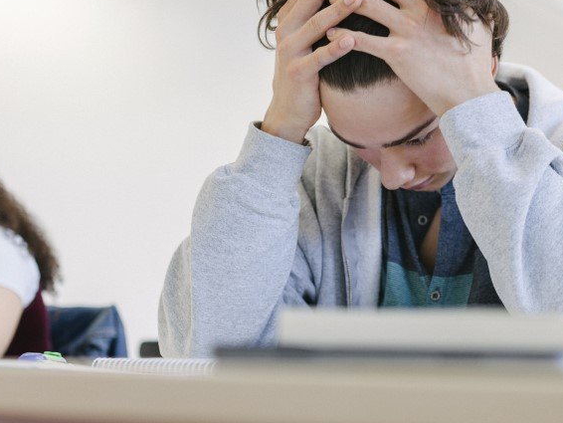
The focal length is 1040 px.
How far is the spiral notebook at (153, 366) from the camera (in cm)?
65.3
